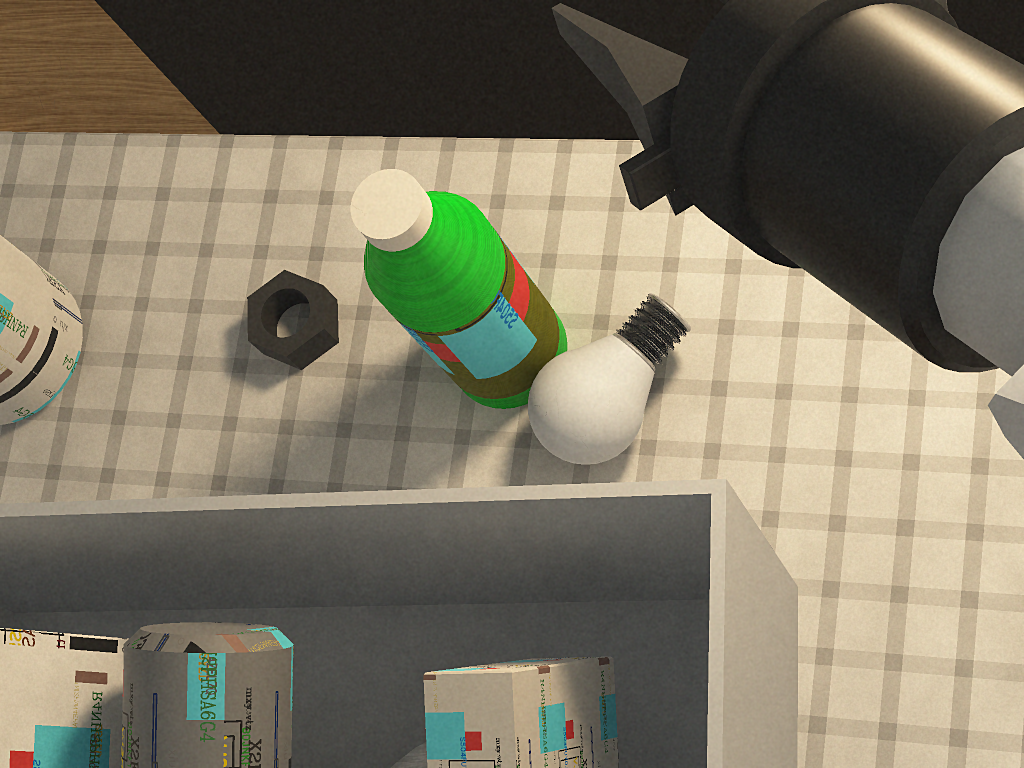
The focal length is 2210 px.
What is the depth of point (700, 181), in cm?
57.4
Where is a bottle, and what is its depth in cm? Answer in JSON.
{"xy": [455, 287], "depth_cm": 90.1}
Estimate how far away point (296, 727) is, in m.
0.997
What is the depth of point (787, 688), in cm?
91.6
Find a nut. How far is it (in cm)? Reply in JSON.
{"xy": [274, 307], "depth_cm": 106.0}
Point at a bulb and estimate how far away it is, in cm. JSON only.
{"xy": [603, 386], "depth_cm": 96.0}
